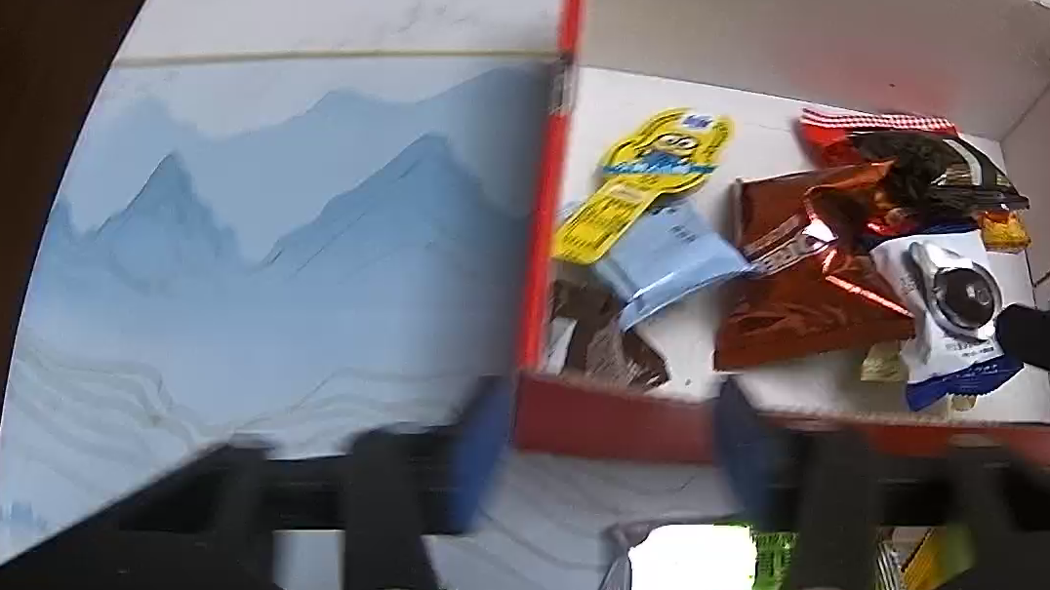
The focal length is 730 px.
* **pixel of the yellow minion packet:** (639, 184)
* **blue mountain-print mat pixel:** (278, 214)
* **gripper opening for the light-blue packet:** 50 millimeters
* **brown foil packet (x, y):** (800, 292)
